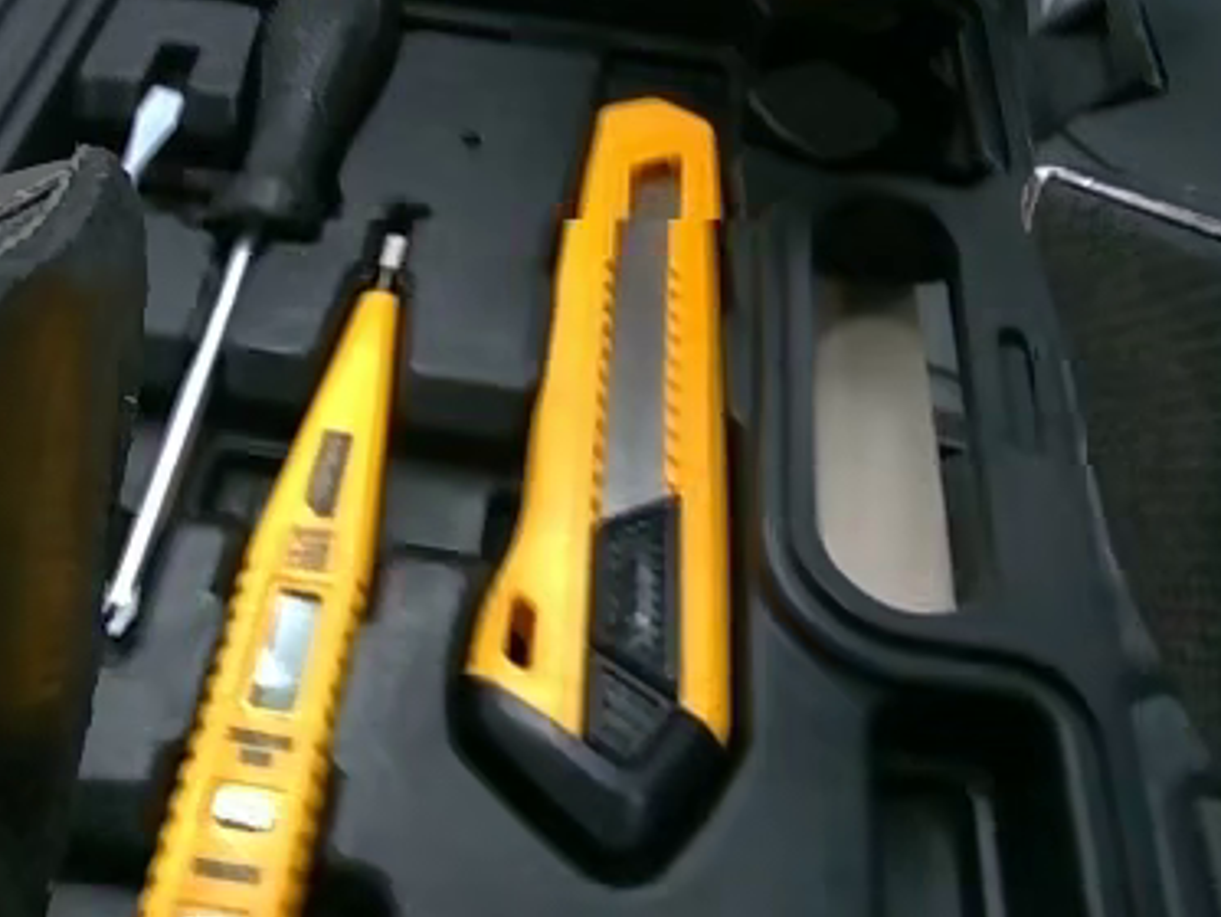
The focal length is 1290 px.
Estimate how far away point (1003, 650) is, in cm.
17.9
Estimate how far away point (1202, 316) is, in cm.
7.7
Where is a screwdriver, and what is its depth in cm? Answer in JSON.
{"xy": [243, 813], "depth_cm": 16.0}
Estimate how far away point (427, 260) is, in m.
0.227
